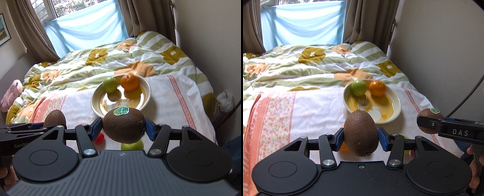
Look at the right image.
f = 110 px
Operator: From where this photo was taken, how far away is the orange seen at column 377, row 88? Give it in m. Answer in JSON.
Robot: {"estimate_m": 0.380}
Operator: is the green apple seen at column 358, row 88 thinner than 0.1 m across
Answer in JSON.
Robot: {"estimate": true}
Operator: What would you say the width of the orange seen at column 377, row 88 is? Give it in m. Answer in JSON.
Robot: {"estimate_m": 0.062}
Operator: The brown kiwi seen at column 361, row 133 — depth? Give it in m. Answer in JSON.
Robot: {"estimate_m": 0.125}
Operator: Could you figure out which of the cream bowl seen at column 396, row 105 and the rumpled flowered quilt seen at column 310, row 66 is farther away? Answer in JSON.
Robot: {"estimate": "rumpled flowered quilt"}
